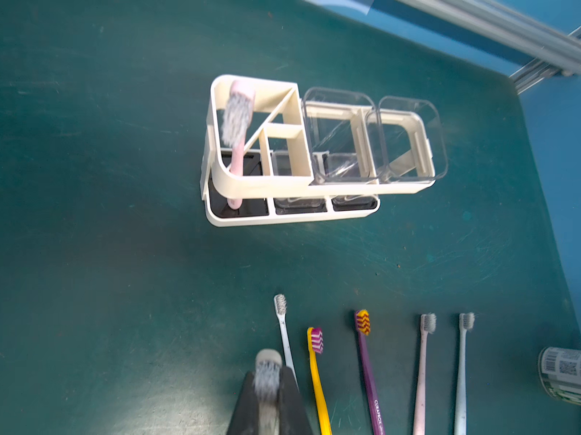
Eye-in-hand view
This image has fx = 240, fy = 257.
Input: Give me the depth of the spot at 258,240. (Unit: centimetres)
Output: 27.7 cm.
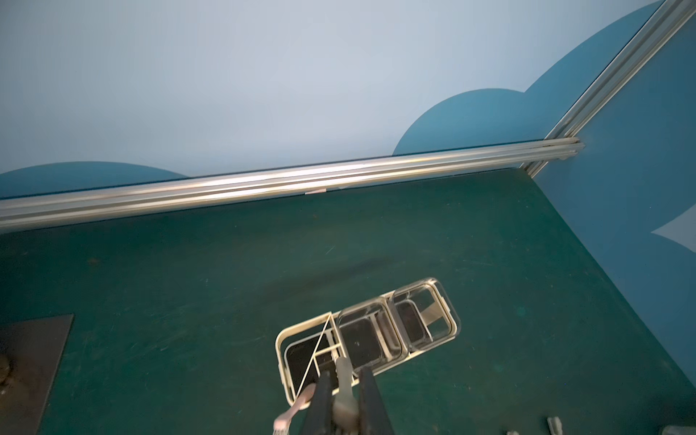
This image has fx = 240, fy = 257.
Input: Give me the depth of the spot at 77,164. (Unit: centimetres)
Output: 35.7 cm.
